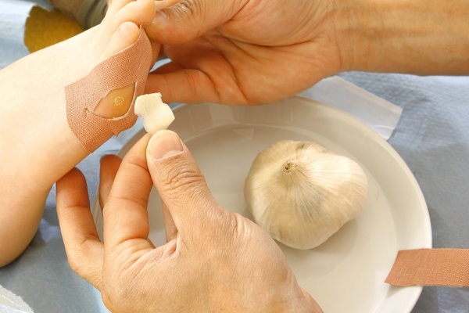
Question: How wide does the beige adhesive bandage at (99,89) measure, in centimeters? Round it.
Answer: 3 centimeters

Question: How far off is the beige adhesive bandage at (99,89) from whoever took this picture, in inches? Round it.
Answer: 15 inches

